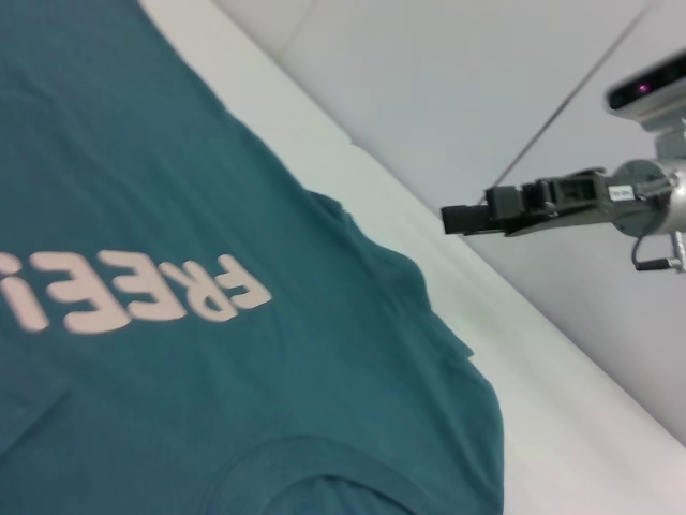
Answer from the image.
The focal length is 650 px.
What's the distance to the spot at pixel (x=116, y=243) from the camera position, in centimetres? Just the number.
37.9
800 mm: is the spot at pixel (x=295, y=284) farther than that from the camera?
No.
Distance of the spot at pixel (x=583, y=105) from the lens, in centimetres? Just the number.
79.2
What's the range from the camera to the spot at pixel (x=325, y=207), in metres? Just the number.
0.616
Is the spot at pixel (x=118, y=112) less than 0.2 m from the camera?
No.
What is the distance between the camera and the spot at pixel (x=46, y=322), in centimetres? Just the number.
29.8
